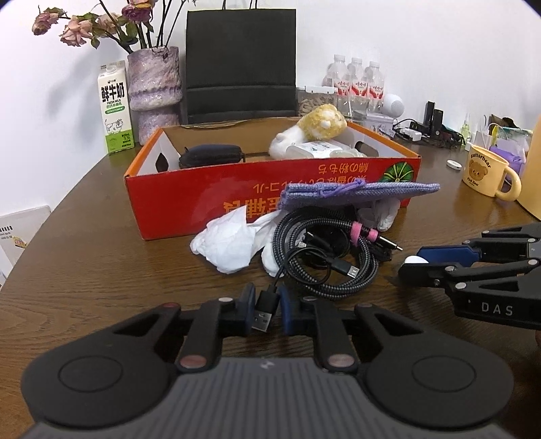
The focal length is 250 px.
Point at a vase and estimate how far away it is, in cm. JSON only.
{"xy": [153, 87], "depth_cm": 46.0}
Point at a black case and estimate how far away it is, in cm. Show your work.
Pixel: (209, 155)
Endpoints: (179, 157), (242, 151)
Apparent size = √((242 - 179)² + (157 - 151)²) = 63 px
Actual size ≈ 7.9 cm
Depth = focal length × actual size / apparent size = 250 × 7.9 / 63 = 31.3 cm
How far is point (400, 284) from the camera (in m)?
0.194
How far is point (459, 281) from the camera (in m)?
0.126
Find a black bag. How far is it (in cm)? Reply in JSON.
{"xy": [240, 63], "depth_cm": 48.9}
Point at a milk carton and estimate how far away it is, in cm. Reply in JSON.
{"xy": [114, 108], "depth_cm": 48.3}
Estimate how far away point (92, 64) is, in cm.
46.7
